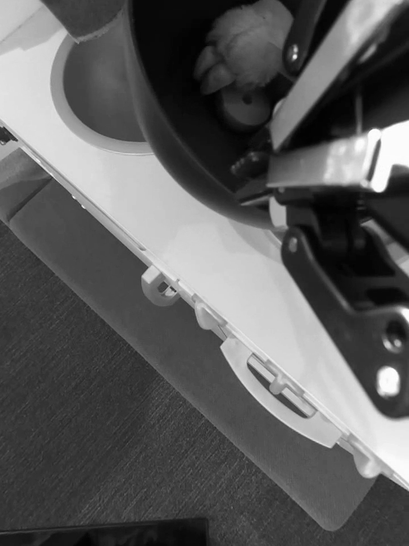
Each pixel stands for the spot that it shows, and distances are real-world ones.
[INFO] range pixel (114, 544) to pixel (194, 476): 22 centimeters
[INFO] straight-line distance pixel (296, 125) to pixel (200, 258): 17 centimeters
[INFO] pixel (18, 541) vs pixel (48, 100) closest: Pixel (48, 100)
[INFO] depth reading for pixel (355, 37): 8 centimeters
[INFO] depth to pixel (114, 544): 96 centimeters
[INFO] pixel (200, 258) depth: 29 centimeters
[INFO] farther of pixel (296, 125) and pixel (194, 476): Pixel (194, 476)
